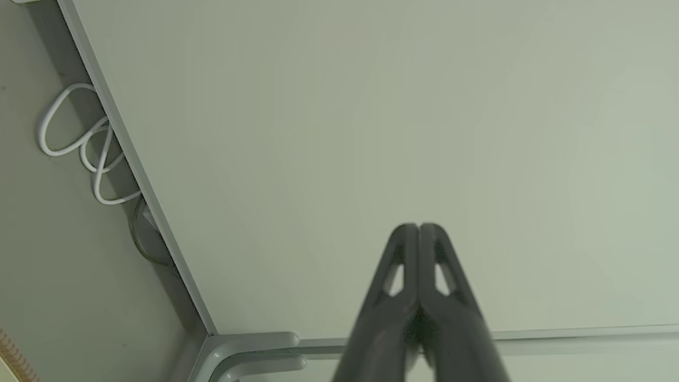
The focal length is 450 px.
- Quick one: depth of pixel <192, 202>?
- about 77.5 centimetres
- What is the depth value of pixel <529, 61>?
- about 56.1 centimetres
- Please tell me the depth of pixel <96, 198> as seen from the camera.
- about 77.0 centimetres
